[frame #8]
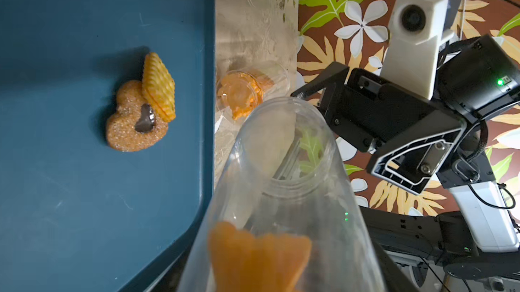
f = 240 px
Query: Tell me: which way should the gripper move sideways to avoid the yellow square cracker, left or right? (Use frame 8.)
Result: Right
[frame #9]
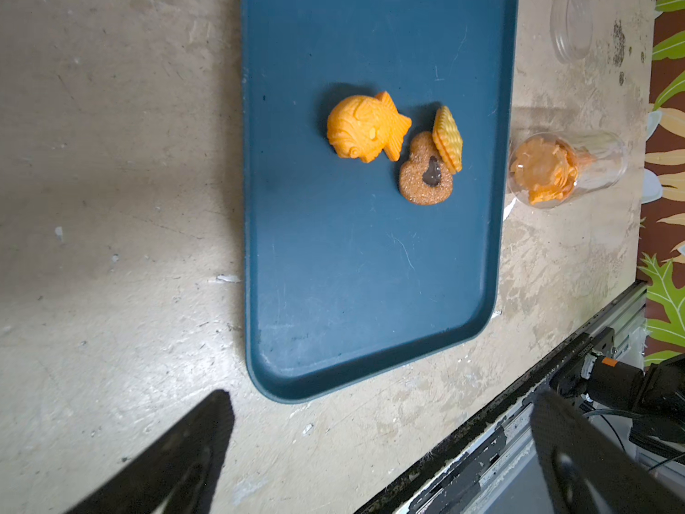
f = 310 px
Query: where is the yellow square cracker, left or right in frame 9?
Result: Right
